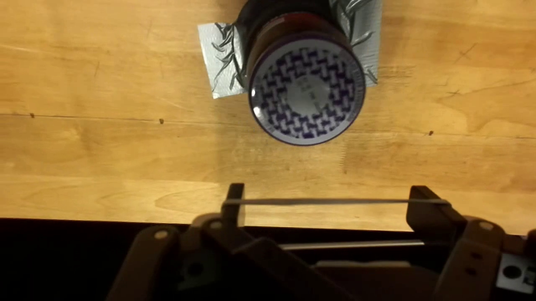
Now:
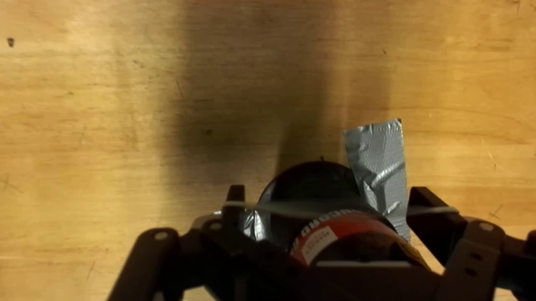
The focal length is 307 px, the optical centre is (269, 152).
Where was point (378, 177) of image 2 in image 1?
[352, 2]
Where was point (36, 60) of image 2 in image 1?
out of view
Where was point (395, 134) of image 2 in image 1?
out of view
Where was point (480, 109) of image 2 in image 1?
out of view
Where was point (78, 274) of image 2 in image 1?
[87, 72]
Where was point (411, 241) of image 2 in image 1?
[378, 73]
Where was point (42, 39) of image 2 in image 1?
out of view
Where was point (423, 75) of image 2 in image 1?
out of view
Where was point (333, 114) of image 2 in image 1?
out of view
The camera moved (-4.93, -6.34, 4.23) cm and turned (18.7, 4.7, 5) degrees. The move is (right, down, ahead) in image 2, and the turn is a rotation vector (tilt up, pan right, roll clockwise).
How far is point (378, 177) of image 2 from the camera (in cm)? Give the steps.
Same point in image 1: (352, 2)
Lens distortion: small
Without the rotation = (352, 2) rotated by (-18.7, -4.7, -5) degrees = (311, 109)
Parallax in y = 109 - 177 = -68 px
Pixels from centre = 109 - 152 = -43 px
Depth = (focal length * move down - pixels from centre * move ahead) / parallax = (307 * (-6.34) - (-43) * 4.23) / (-68) = (-1946.38 - (-181.89)) / (-68) = -1764.49 / (-68) = 25.9 cm
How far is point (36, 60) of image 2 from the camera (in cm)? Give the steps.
Same point in image 1: out of view, so can't triangulate
Estimated depth: about 21.1 cm
